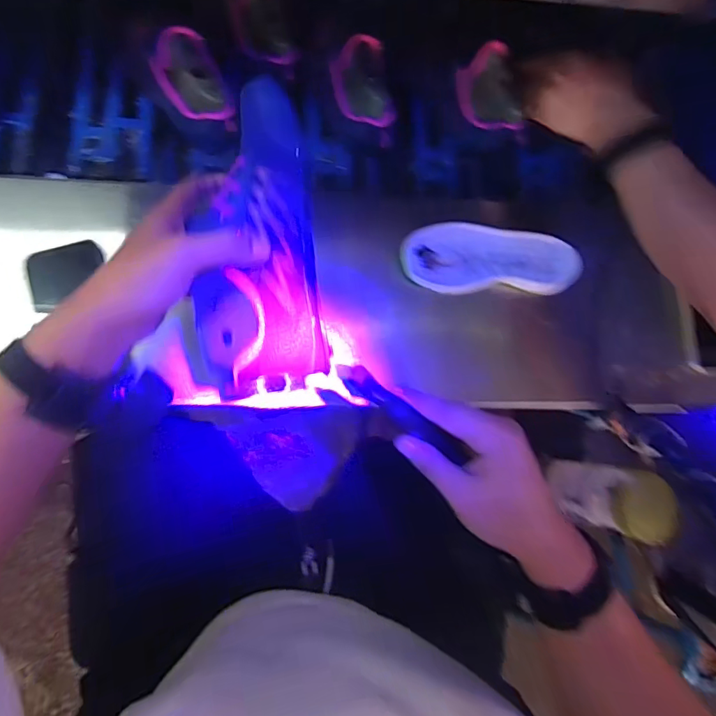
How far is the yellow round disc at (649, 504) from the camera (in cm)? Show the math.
Opposite edges: (646, 470), (646, 545)
True span ≈ 8.4 cm
Span in pixels = 545 - 470 = 75 px
Focal length ≈ 490 px
Distance from the camera = focal length · true span / span in pixels = 490 · 8.4 / 75 = 54.9 cm
